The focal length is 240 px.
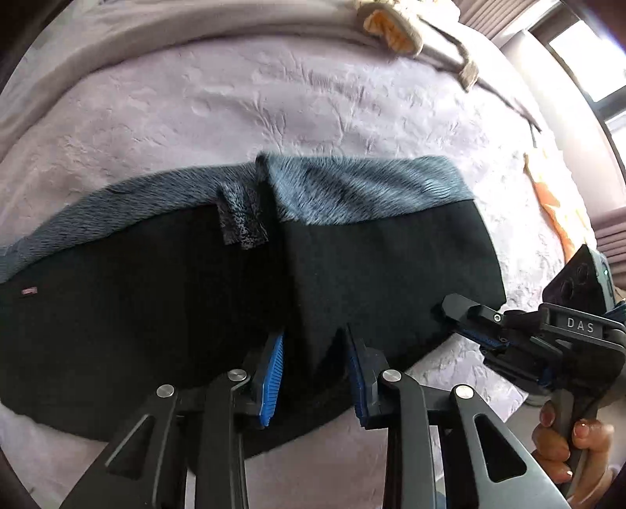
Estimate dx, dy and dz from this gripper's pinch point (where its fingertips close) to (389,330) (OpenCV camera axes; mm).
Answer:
(48, 5, 16)

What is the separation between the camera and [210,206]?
0.150m

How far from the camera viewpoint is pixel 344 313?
0.138 m

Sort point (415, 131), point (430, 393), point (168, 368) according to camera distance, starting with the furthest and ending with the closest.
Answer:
point (415, 131)
point (168, 368)
point (430, 393)

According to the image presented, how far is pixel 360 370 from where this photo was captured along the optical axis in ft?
0.278

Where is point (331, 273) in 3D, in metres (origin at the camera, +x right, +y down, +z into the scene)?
(0.011, 0.003, 0.143)

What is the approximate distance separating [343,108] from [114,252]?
24.6cm

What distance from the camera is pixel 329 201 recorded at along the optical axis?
0.158 meters

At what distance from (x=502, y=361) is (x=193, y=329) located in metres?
0.201

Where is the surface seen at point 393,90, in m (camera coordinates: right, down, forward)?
(0.102, -0.226, 0.236)

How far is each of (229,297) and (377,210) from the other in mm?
116

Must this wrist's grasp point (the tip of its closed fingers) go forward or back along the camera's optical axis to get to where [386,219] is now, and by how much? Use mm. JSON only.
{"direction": "forward", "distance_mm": 39}

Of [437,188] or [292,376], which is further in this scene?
[437,188]

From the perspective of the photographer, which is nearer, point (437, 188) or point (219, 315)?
point (219, 315)

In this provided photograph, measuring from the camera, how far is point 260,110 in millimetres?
190

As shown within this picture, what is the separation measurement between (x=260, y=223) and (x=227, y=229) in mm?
22

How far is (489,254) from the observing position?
19.1cm

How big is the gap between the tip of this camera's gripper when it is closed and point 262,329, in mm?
31

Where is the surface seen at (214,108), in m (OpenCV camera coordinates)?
(-0.094, -0.151, 0.180)

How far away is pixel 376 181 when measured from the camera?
170 mm

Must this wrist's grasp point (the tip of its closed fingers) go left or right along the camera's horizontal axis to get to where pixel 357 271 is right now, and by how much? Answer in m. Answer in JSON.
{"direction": "right", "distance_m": 0.028}

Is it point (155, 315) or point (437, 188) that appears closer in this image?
point (155, 315)

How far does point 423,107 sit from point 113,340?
0.409 metres

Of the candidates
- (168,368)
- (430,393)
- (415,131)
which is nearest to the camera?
(430,393)

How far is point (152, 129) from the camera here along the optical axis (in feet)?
0.526

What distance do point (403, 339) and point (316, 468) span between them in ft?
0.419

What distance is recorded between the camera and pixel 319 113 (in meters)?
0.204
